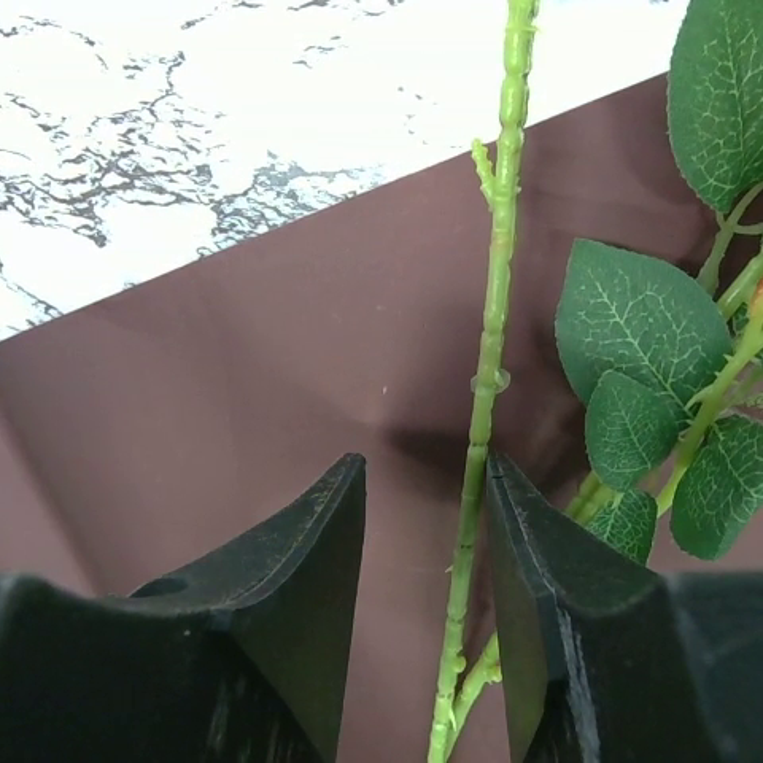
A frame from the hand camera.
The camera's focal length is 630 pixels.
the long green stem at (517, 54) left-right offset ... 0.8 in to the right.
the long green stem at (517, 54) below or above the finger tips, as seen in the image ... Above.
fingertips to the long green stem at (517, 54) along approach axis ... 2.2 in.
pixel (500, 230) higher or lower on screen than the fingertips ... Higher.
